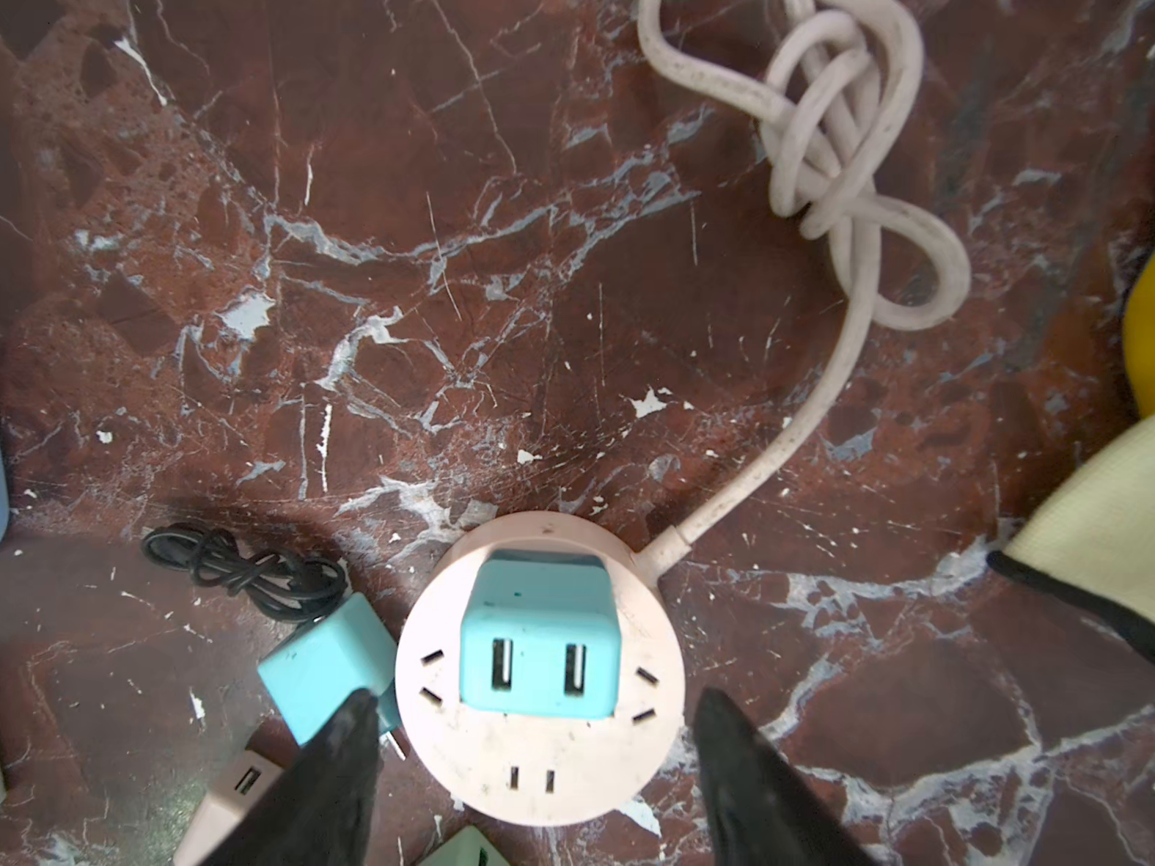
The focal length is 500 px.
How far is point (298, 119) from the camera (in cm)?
18.3
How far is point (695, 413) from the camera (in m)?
0.187
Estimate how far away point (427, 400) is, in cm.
19.2
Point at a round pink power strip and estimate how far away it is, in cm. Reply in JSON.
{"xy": [532, 786], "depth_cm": 17.7}
